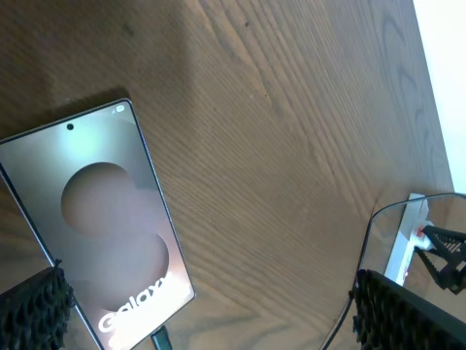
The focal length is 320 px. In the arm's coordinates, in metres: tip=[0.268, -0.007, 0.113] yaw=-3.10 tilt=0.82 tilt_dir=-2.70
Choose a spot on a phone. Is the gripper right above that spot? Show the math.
Phone: pixel (76, 169)
Going straight down, the gripper lands at: (74, 210)
Error right in the image ≈ 0.002 m
Error up in the image ≈ 0.023 m
Image right, in the arm's axes = (cos(yaw), sin(yaw)) = (cos(-3.10), sin(-3.10)) = (-0.999, -0.042)
Image up, in the arm's axes = (-sin(yaw), cos(yaw)) = (0.042, -0.999)
Move = error right × image right + error up × image up = 0.002 × (-0.999, -0.042) + 0.023 × (0.042, -0.999) = (-0.001, -0.023) m
New position = tip + move = (0.268, -0.007) + (-0.001, -0.023) = (0.267, -0.030) m
Length of the move = √((-0.001)² + (-0.023)²) = 0.023 m
Lined up (within 0.02 m)? 0.023 ≥ 0.02, so no
